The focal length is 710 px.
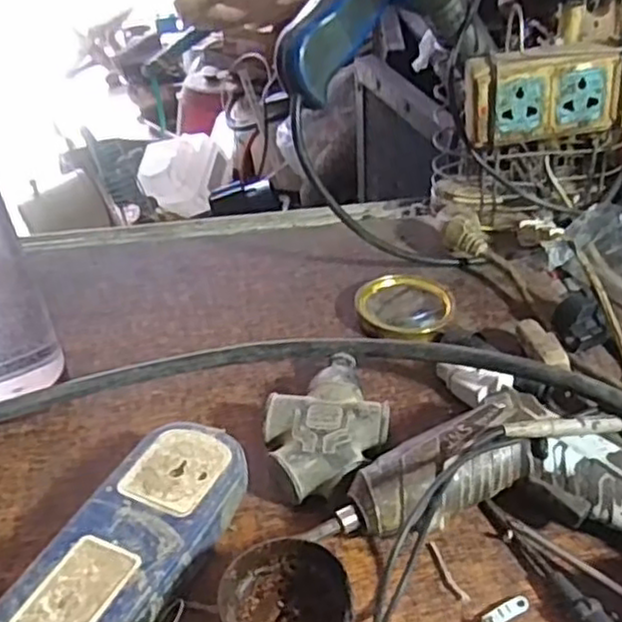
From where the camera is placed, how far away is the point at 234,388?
0.45 m

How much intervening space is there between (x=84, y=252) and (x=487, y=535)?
0.38 m

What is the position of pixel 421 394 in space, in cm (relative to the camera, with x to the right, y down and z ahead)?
(6.9, 5.3, 43.9)

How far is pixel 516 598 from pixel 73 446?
0.26m

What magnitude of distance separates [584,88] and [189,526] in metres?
0.38

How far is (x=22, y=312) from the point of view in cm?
40.4

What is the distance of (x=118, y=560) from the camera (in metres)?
0.32

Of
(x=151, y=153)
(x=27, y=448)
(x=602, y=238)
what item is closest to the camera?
(x=27, y=448)

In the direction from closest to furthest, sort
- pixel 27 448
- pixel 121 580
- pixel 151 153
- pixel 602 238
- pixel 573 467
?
pixel 121 580 → pixel 573 467 → pixel 27 448 → pixel 602 238 → pixel 151 153

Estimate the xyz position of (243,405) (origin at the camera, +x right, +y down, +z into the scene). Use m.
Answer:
(-0.041, 0.059, 0.437)

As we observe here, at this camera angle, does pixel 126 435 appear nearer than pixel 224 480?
No

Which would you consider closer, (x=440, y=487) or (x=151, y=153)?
(x=440, y=487)

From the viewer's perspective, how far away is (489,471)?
0.35 meters

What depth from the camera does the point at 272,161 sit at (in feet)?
6.30

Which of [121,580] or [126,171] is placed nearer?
[121,580]

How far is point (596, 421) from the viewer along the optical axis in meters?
0.35

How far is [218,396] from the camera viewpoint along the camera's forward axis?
17.50 inches

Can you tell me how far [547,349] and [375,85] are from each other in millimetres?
688

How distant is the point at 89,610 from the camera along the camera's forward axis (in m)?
0.30

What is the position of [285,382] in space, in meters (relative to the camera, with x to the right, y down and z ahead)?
(-0.016, 0.046, 0.452)

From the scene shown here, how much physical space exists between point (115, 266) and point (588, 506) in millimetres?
387

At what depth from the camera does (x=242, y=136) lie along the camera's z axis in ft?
6.79

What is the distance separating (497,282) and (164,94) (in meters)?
2.19
